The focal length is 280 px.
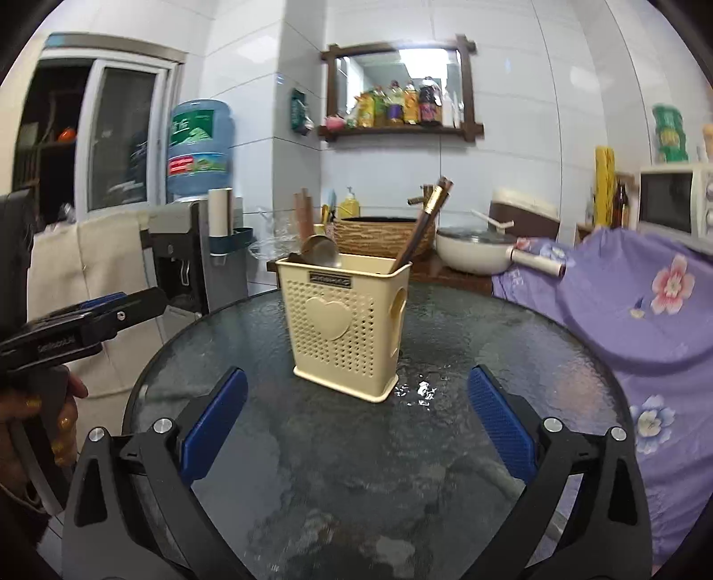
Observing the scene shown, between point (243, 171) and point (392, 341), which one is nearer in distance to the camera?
point (392, 341)

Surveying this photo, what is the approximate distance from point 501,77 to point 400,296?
1.304 metres

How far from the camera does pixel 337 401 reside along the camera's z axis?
30.7 centimetres

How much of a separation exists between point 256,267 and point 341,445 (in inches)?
38.52

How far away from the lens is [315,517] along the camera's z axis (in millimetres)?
163

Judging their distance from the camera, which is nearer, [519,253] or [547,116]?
[519,253]

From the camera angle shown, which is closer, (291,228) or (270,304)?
(270,304)

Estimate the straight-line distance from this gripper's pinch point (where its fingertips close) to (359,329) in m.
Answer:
0.153

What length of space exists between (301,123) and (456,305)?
0.935m

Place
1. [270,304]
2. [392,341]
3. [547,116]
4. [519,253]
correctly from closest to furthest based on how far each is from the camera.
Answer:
1. [392,341]
2. [270,304]
3. [519,253]
4. [547,116]

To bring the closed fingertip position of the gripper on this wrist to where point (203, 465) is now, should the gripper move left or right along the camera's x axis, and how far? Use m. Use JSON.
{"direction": "left", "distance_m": 0.051}

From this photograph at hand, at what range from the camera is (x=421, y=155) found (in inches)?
44.31

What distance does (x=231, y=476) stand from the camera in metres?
0.192

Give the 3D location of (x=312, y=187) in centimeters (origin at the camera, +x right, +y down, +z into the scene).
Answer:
(-21.1, -48.7, 125.6)

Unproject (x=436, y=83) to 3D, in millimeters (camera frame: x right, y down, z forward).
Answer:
(374, -958, 980)

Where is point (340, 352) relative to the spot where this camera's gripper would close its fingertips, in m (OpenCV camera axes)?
(-0.019, 0.035, 0.177)

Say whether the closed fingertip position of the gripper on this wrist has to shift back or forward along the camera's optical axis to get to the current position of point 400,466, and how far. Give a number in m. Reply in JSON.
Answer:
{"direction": "forward", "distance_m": 0.086}

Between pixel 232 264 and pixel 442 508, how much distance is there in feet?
3.549

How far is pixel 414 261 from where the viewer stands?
95.9 centimetres

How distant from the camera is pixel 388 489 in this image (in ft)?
0.627

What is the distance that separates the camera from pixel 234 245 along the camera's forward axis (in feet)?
2.984

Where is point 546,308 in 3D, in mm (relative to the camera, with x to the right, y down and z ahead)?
(534, 56, 640)

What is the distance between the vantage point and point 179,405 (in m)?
0.272

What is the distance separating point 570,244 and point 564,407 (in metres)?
1.110

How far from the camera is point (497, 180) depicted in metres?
1.045

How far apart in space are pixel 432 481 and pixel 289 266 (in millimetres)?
266

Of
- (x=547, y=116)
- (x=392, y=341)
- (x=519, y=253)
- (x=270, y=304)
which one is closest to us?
(x=392, y=341)
